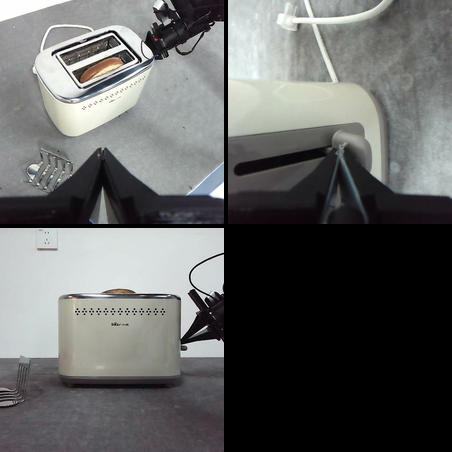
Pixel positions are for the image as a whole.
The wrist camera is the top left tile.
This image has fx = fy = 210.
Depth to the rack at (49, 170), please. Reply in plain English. The rack at (49, 170) sits about 49 centimetres away.
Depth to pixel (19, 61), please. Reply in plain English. Pixel (19, 61) sits about 65 centimetres away.
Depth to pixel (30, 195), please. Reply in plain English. Pixel (30, 195) sits about 46 centimetres away.
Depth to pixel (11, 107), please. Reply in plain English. Pixel (11, 107) sits about 56 centimetres away.
